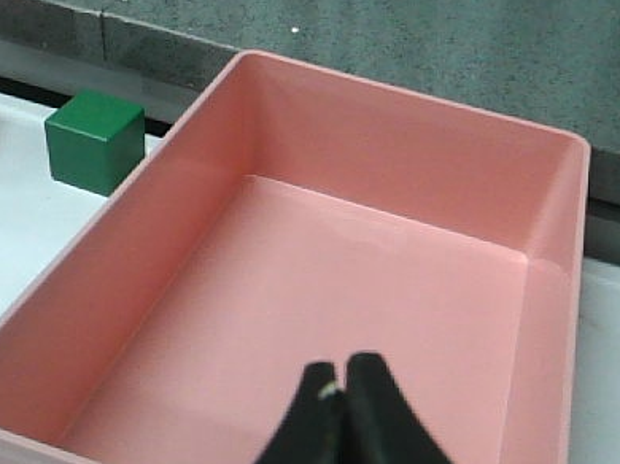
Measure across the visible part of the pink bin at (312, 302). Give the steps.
Real size ≈ 25.3 cm
Edge pixels: (15, 305), (575, 345)
Size in the image = sqrt((575 - 15)^2 + (345 - 305)^2) = 561 px
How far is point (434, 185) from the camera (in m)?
0.545
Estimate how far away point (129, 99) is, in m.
0.602
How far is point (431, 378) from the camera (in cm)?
45.7
